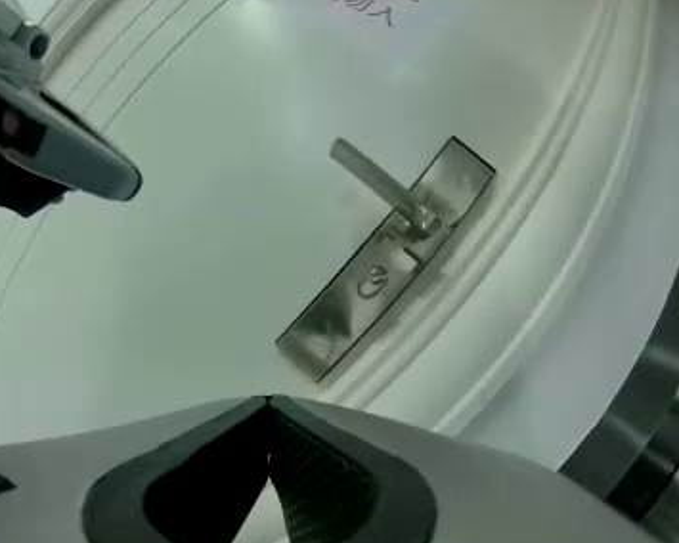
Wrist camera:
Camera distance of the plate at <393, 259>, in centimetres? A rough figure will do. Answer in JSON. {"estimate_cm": 33}
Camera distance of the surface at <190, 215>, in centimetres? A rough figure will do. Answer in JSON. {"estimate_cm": 34}
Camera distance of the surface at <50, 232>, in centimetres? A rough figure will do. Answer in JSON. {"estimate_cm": 33}
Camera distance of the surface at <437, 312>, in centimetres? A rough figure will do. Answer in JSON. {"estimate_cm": 31}
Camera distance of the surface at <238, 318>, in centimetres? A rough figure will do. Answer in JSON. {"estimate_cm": 34}
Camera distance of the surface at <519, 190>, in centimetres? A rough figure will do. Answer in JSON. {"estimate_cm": 32}
